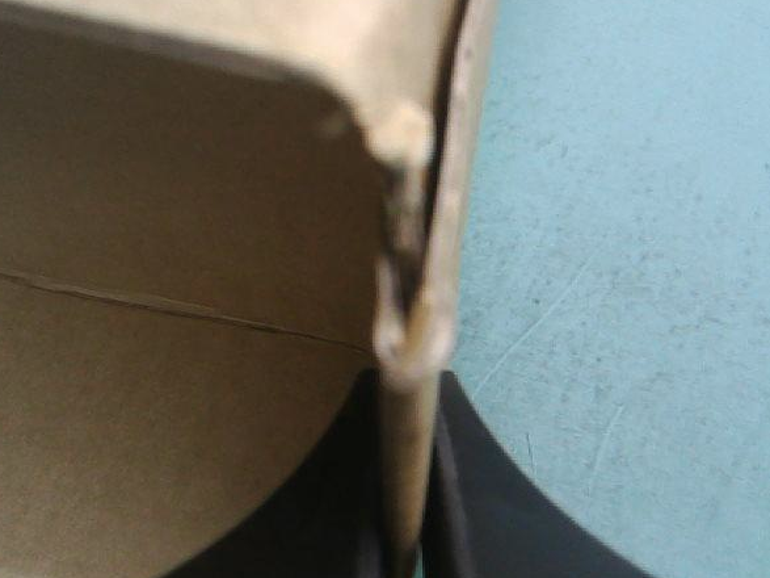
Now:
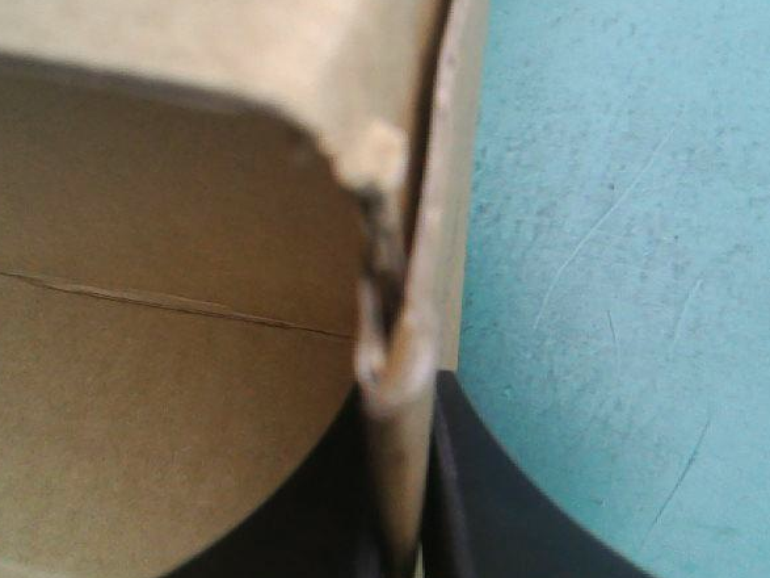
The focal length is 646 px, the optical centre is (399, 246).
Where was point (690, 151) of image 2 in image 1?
[615, 273]
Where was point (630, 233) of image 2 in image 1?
[553, 351]
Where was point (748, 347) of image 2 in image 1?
[668, 483]
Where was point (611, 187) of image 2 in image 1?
[537, 301]
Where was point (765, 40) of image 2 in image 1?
[687, 174]
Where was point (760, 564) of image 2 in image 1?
out of view
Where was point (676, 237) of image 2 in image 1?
[598, 359]
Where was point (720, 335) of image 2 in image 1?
[641, 468]
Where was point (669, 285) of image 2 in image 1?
[590, 410]
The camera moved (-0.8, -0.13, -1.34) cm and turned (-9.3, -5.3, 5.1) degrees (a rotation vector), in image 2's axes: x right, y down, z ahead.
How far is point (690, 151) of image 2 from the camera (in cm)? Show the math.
In image 1: (615, 273)
Lens distortion: small
Without the rotation = (615, 273) rotated by (9.3, 5.3, -5.1) degrees = (683, 144)
Disparity in x = 683 - 690 = -7 px, too small to triangulate
Depth by eye ≈ 26.0 cm
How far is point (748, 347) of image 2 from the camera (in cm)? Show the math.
In image 1: (668, 483)
Lens distortion: small
Without the rotation = (668, 483) rotated by (9.3, 5.3, -5.1) degrees = (744, 351)
Disparity in x = 744 - 748 = -4 px, too small to triangulate
Depth by eye ≈ 24.0 cm
